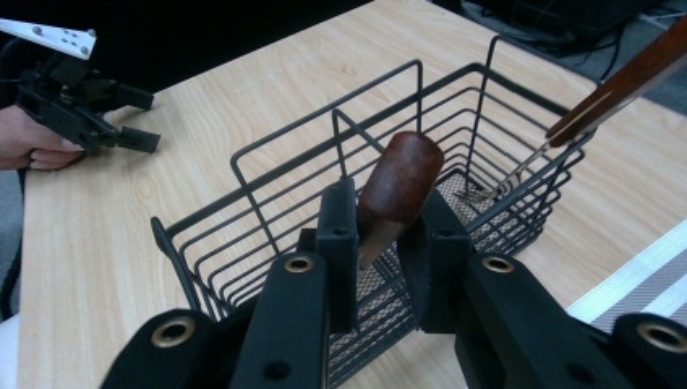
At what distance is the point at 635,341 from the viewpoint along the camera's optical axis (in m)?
0.053

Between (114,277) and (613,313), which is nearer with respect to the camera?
(613,313)

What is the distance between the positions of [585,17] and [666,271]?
4.710 feet

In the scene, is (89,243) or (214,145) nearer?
(89,243)

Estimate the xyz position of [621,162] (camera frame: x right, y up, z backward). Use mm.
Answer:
(246, 28, -308)

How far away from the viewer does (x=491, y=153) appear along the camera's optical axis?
334mm

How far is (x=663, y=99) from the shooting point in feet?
3.832

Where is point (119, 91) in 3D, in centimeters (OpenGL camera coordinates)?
(-27.8, 12.8, -43.5)

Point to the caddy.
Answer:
(324, 177)

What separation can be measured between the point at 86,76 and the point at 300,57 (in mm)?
258

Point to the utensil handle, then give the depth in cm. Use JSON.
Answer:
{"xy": [397, 190], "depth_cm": 7.8}

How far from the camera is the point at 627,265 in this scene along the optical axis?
0.824ft

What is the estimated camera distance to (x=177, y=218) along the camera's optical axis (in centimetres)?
34.0

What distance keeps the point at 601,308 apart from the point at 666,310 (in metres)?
0.038

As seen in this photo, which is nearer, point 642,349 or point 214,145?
point 642,349

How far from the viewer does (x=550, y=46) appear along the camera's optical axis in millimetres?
1399

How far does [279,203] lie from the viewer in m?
0.334

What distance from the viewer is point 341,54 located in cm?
48.6
